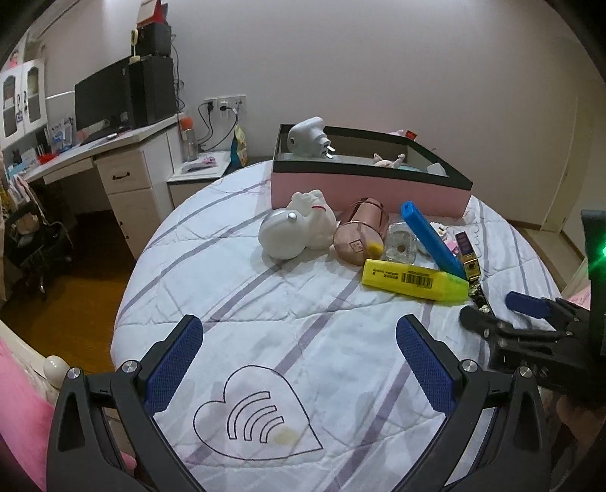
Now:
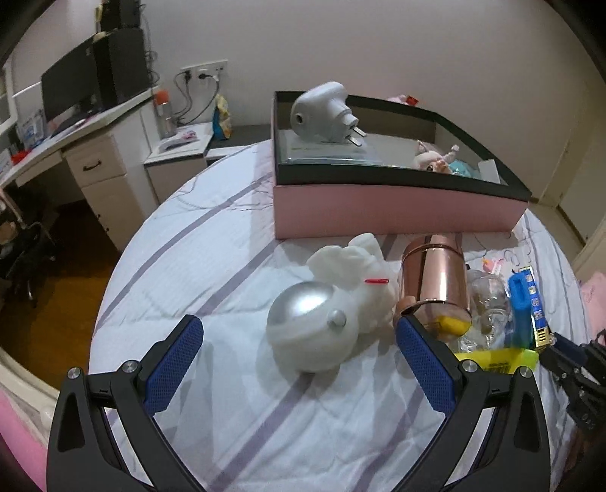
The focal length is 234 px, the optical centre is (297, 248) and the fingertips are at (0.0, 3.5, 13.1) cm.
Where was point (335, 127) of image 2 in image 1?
[314, 146]
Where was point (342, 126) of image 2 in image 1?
[319, 145]
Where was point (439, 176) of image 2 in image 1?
[384, 169]
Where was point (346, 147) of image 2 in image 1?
[322, 159]
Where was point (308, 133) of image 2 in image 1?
[299, 151]
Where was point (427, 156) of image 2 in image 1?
[380, 163]
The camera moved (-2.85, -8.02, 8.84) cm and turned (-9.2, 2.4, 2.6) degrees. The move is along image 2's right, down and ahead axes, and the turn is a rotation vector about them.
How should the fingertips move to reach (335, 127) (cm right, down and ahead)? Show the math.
Match in image 1: (314, 146)
Lens distortion: significant, but it mostly cancels in the depth
With the camera's turn undone = (314, 146) rotated by (9.2, -2.4, -2.6) degrees = (299, 97)
Shift in x = 299 − 335 = -36 px
Pixels from centre = 299 − 297 = 2 px
Depth = (focal length × move right − pixels from centre × move ahead) ÷ shift = (234 × (-2.85) − 2 × 8.84) ÷ (-36) = (-666.9 − 17.68) ÷ (-36) = -684.58 ÷ (-36) = 19.0 cm
Right of the camera ≈ 3.4 cm
Down from the camera ≈ -11.0 cm
Offset = (right, down, depth) − fingertips = (3.4, -11.0, 19.0) − (0.0, 3.5, 13.1) = (3.4, -14.5, 5.9) cm
Between the fingers? no
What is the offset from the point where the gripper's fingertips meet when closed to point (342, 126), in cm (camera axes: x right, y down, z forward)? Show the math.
Match in image 1: (319, 145)
Lens distortion: too large to triangulate
Estimated depth ≈ 18.2 cm
Right of the camera ≈ 3.9 cm
Down from the camera ≈ -10.7 cm
Offset = (right, down, depth) − fingertips = (3.9, -10.7, 18.2) − (0.0, 3.5, 13.1) = (3.9, -14.2, 5.1) cm
Between the fingers? no
